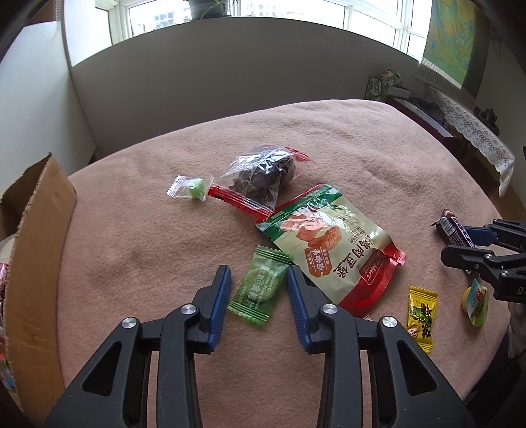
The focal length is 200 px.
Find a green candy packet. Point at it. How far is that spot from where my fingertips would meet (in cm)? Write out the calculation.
Where the fingertips would meet: at (258, 271), depth ≈ 13.1 cm
Green candy packet: at (260, 290), depth ≈ 11.7 cm
Ahead = object depth − fingertip depth = 11.7 − 13.1 = -1.4 cm
Right of the fingertips ≈ 0.1 cm
Down from the fingertips ≈ 0.8 cm
Distance = √(ahead² + right² + down²) = √((-1.4)² + 0.1² + 0.8²) = 1.6 cm
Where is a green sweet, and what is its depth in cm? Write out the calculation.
Position in the image: (192, 188)
Opposite edges: (187, 198), (190, 177)
Span in pixels = √((190 − 187)² + (198 − 177)²) = 21 px
True span ≈ 1.7 cm
Distance from the camera = focal length × true span ÷ span in pixels = 200 × 1.7 ÷ 21 = 16.2 cm
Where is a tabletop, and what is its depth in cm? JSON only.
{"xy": [138, 236], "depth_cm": 13.8}
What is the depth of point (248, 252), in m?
0.135
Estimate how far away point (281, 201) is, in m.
0.158
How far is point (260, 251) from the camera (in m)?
0.131
